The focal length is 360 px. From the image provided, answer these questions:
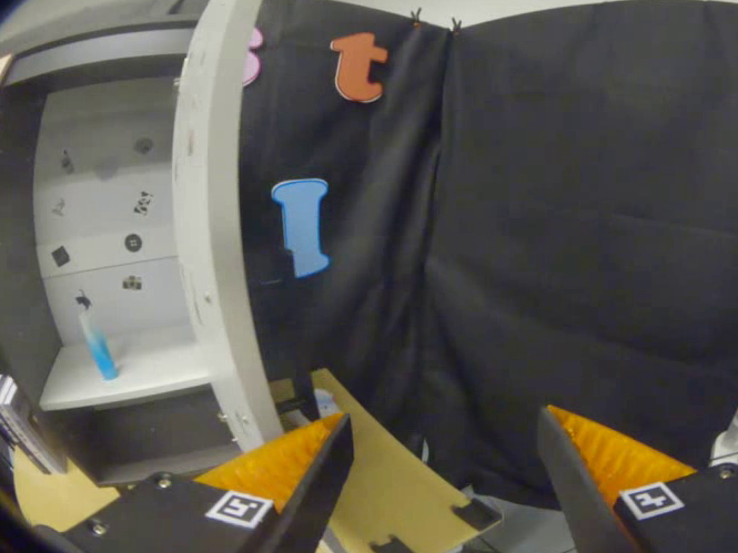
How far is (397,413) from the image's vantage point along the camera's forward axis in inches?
49.27

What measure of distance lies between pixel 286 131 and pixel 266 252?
1.128ft

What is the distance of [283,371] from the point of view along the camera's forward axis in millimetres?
1013

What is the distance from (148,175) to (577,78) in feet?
3.087

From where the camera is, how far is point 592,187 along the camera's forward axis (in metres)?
0.627

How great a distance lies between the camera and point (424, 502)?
0.550 metres

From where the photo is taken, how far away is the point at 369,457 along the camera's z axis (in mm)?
686

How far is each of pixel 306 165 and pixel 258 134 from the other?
158 millimetres

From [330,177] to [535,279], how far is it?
0.590 metres

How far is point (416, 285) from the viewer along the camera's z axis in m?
1.109

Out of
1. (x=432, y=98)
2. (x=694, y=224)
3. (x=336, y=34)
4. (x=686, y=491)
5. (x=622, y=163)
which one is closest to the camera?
(x=686, y=491)

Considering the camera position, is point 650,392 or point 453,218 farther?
point 453,218

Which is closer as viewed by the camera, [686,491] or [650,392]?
[686,491]

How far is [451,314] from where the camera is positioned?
1.011 meters

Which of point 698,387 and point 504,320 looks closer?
point 698,387

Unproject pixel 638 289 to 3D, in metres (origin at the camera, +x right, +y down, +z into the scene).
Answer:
(0.525, 0.031, 0.573)

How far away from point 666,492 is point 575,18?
98.5 centimetres

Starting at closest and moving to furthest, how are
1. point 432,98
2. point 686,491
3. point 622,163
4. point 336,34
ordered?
point 686,491
point 622,163
point 336,34
point 432,98

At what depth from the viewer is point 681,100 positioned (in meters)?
0.412

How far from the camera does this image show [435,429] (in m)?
1.164

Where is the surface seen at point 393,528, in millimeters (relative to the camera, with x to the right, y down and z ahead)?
(11, 505, 492)

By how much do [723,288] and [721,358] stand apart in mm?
163

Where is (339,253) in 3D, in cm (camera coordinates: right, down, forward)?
(-8.4, -7.2, 99.3)
